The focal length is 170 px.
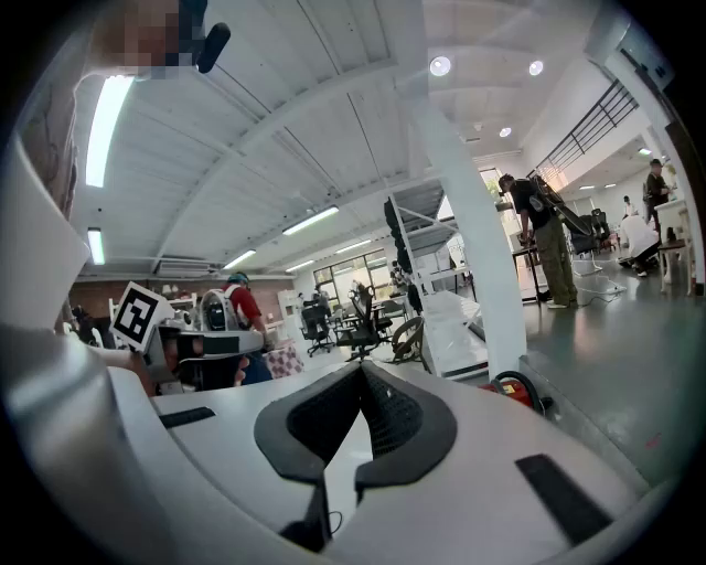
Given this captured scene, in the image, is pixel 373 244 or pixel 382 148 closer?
pixel 382 148

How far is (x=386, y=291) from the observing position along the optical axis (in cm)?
470.6

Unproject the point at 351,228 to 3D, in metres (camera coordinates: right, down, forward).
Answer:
(-0.256, -1.482, 4.550)

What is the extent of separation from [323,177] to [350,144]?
2.206ft

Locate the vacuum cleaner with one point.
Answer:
(515,387)

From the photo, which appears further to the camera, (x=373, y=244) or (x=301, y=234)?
(x=373, y=244)

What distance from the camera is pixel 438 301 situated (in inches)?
84.00

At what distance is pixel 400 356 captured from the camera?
4.282ft

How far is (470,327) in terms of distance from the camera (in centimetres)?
189.1

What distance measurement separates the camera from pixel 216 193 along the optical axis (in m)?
1.782

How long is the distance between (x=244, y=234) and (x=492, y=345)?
4320 millimetres

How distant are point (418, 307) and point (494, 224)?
97.0 centimetres

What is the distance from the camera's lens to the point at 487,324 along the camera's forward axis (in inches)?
40.77

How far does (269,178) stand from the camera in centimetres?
192.4

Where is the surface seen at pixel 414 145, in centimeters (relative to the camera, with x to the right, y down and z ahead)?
(65.9, -167.6, 165.3)

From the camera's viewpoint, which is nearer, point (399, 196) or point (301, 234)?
point (399, 196)

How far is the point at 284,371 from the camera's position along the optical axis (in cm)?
152.1

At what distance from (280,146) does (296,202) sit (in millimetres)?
1188
